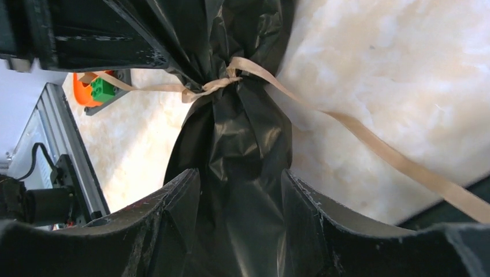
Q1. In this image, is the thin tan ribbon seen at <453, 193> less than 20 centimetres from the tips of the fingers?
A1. Yes.

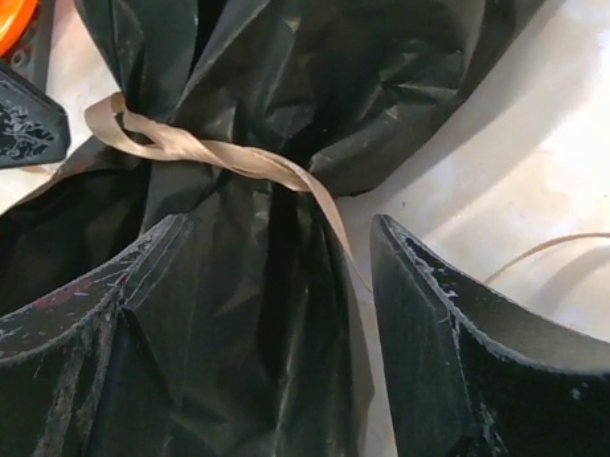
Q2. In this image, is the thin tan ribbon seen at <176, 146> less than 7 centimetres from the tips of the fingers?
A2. Yes.

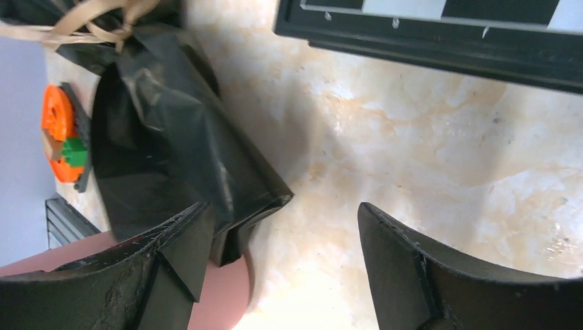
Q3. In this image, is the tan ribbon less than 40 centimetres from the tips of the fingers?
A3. Yes.

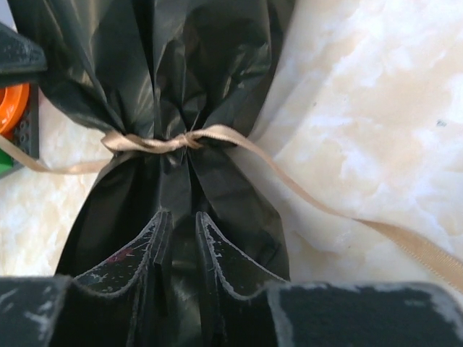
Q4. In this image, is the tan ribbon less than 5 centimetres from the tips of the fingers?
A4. No.

